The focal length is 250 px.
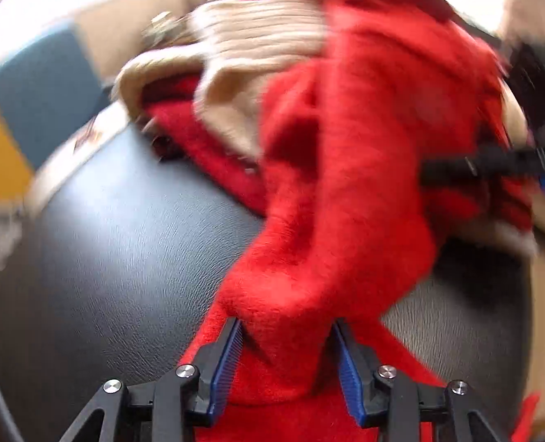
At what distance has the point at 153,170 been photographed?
228mm

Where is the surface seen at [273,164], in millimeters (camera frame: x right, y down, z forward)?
(1, -35, 152)

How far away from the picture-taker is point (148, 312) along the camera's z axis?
0.14 meters

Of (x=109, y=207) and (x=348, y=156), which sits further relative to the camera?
(x=109, y=207)

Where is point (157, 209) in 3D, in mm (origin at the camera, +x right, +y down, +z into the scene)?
(-94, -12, 194)

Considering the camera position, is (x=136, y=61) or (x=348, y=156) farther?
(x=136, y=61)

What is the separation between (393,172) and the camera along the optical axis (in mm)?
109

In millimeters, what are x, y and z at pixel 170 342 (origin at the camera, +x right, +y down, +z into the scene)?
(-61, 68, 127)

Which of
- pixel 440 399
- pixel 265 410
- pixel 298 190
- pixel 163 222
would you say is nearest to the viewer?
pixel 440 399

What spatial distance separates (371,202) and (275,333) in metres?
0.07

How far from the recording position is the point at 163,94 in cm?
26.5

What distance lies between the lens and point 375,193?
0.10 meters

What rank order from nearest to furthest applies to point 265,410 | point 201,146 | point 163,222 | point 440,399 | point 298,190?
point 440,399
point 265,410
point 298,190
point 163,222
point 201,146

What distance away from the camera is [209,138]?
21.8 cm

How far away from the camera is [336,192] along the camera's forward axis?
108 millimetres

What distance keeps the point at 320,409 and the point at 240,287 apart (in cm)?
7.3

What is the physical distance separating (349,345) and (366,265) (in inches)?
1.37

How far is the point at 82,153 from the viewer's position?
1.425 ft

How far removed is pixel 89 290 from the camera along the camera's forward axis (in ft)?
0.49

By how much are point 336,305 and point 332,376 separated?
1.58 inches

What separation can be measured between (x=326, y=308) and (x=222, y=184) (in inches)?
5.51

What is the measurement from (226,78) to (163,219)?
0.13 metres

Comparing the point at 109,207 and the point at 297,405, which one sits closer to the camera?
the point at 297,405
